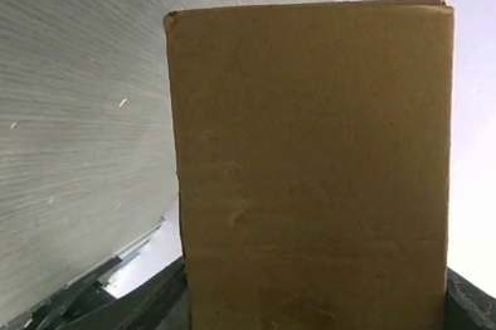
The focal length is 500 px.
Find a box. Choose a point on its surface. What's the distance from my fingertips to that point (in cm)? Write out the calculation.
Where the fingertips would meet: pixel (312, 263), depth ~ 14.9 cm
Box: pixel (312, 108), depth ~ 10.3 cm
Ahead = object depth - fingertip depth = 10.3 - 14.9 = -4.6 cm
Right of the fingertips ~ 0.1 cm
Down from the fingertips ~ -3.8 cm
Straight-line distance = sqrt(ahead**2 + right**2 + down**2) = sqrt((-4.6)**2 + 0.1**2 + (-3.8)**2) = 6.0 cm
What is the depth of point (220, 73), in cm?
10.3
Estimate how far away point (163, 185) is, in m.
0.52
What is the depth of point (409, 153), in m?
0.10
